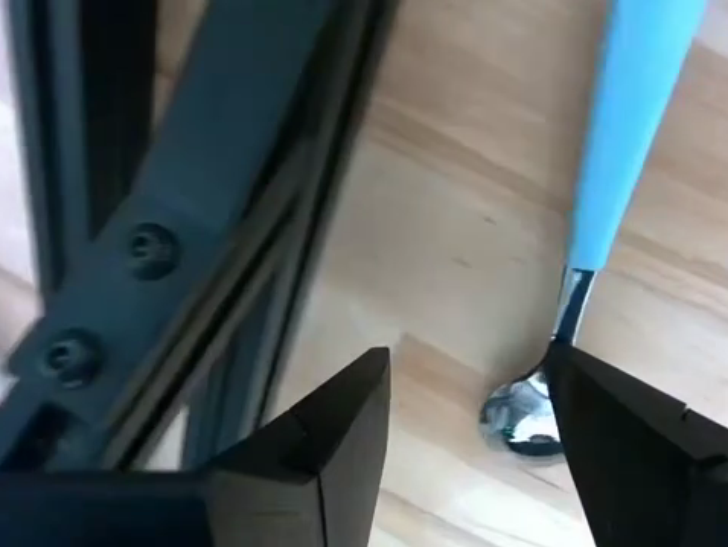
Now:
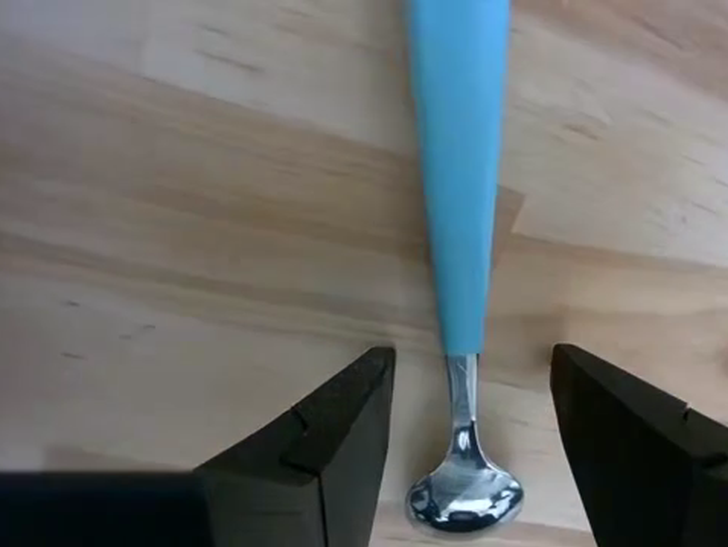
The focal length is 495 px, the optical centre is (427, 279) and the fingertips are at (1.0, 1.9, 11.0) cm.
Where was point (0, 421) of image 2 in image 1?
[381, 300]
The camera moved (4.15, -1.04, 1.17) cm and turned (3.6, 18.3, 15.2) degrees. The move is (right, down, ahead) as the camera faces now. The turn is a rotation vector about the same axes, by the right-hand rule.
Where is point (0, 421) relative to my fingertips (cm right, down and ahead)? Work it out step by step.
In image 1: (381, 300)
Lens distortion: small
Corrected for the turn = (381, 300) rotated by (-3.6, -18.3, -15.2) degrees = (224, 369)
Shift in x = 224 − 0 = 224 px
Pixels from centre = 224 − 427 = -203 px
Depth = (focal length × move right − pixels from centre × move ahead) ÷ shift = (495 × 4.15 − (-203) × 1.17) ÷ 224 = (2054.25 − (-237.51)) ÷ 224 = 2291.76 ÷ 224 = 10.2 cm
Right of the camera = (x − centre x) × depth ÷ focal length = (0 − 427) × 10.2 ÷ 495 = -8.8 cm
Down from the camera = (y − centre y) × depth ÷ focal length = (421 − 279) × 10.2 ÷ 495 = 2.9 cm
Offset = (right, down, depth) − fingertips = (-8.8, 2.9, 10.2) − (1.0, 1.9, 11.0) = (-9.8, 1.0, -0.8) cm
Would closing now pinch that exact spot? no
